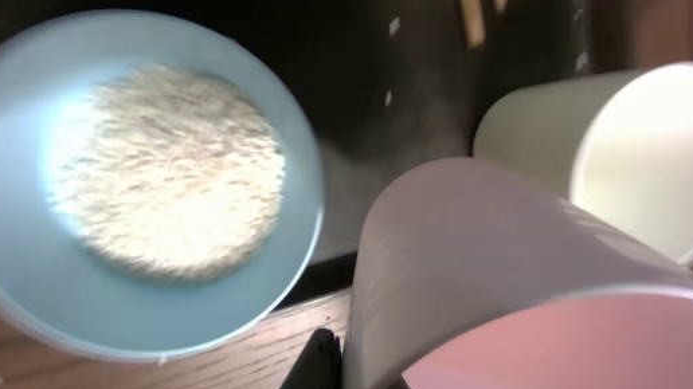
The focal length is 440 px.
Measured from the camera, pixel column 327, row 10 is 19 cm away.
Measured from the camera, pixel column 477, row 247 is 8 cm away.
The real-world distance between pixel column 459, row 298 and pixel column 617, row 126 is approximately 11 cm.
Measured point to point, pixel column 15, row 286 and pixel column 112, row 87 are 8 cm apart.
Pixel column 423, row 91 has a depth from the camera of 21 cm.
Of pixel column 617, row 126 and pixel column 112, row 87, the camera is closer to pixel column 617, row 126.
